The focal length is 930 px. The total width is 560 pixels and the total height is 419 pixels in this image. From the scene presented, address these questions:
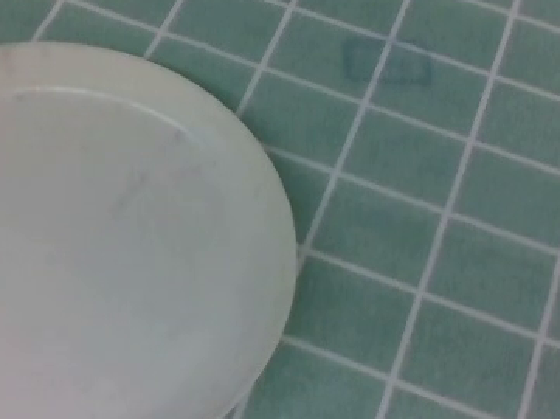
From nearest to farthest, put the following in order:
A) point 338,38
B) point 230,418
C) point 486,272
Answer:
point 230,418, point 486,272, point 338,38

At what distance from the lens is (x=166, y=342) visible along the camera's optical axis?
0.348m

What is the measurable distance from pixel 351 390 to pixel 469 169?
0.119 metres

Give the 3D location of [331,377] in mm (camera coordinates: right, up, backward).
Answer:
(19, -64, -353)

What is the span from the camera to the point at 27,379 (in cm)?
33.3

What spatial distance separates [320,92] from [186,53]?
63 mm

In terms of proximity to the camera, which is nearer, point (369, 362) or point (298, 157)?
point (369, 362)

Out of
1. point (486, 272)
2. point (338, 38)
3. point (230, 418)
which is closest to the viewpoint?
point (230, 418)

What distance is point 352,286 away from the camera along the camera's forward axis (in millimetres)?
375

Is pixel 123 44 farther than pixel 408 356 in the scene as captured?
Yes

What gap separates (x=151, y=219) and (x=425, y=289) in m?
0.114

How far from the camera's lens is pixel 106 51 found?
398 millimetres

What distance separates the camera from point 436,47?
0.448 metres

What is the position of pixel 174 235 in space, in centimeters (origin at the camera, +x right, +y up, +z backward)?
(-4.2, -1.0, -37.3)

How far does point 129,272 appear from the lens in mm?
362

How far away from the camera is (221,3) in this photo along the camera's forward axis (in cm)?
44.6

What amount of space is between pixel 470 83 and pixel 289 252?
0.135 metres

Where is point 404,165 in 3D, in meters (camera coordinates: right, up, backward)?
(0.053, 0.019, -0.411)

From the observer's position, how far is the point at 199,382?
33.9cm

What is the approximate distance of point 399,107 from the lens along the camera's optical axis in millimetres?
427

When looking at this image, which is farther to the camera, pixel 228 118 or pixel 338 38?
pixel 338 38

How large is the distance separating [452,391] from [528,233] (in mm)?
82

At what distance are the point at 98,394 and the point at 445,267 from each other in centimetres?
14.9
